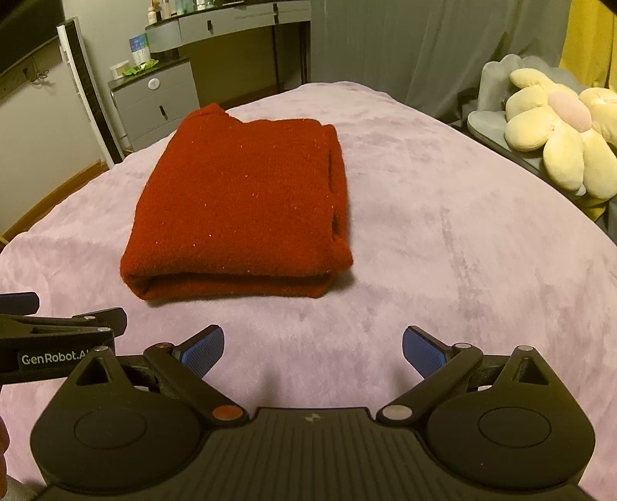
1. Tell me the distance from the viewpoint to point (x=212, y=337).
Maybe 0.117 m.
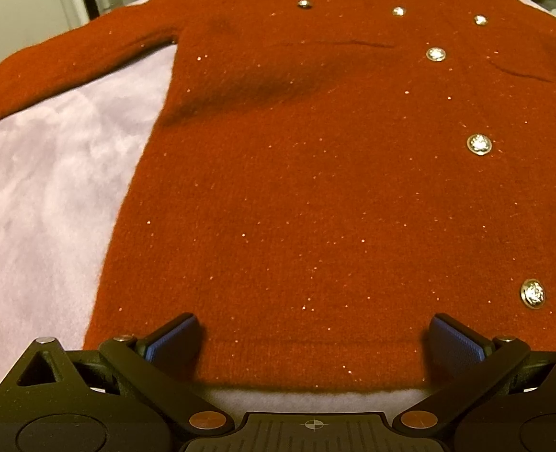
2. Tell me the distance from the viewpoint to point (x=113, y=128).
Maybe 0.237 m.
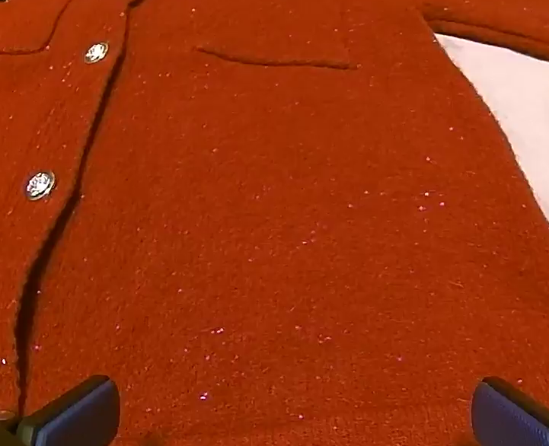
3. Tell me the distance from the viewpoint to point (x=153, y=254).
Maybe 0.248 m.
